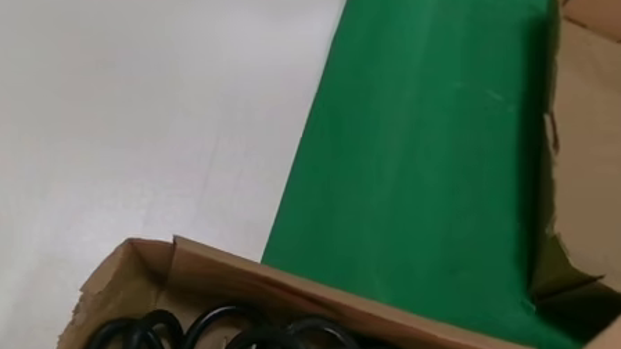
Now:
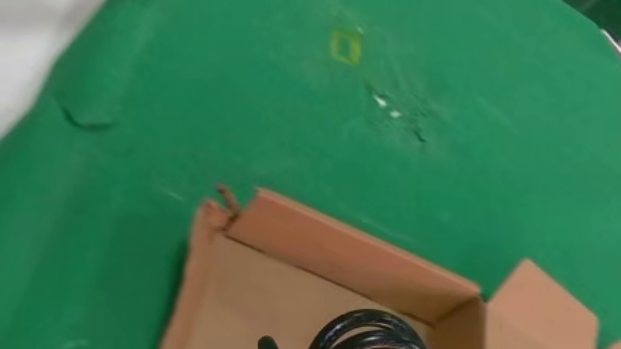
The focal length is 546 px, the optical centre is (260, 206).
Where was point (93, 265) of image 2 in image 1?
[463, 31]
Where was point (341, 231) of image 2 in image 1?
out of view
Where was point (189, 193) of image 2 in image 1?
out of view
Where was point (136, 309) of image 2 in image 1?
[501, 63]
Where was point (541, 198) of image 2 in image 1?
out of view
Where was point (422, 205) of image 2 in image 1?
out of view
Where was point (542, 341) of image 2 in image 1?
out of view
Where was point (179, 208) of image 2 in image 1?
out of view
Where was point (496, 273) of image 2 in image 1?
out of view
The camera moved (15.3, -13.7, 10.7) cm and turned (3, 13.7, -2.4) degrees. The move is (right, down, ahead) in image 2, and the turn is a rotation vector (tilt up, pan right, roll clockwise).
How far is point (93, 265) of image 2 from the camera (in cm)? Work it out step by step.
Match in image 1: (463, 31)
Lens distortion: small
Without the rotation = (463, 31) rotated by (-3, -13.7, 2.4) degrees = (328, 76)
Parallax in x = 328 − 93 = 235 px
Pixels from centre = 328 − 260 = 68 px
Depth = (focal length × move right − pixels from centre × move ahead) ÷ parallax = (546 × 15.3 − 68 × 10.7) ÷ 235 = (8353.8 − 727.6) ÷ 235 = 7626.2 ÷ 235 = 32.5 cm
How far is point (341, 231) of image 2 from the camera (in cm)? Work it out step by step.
Match in image 1: out of view, so can't triangulate
Estimated depth ≈ 34.1 cm
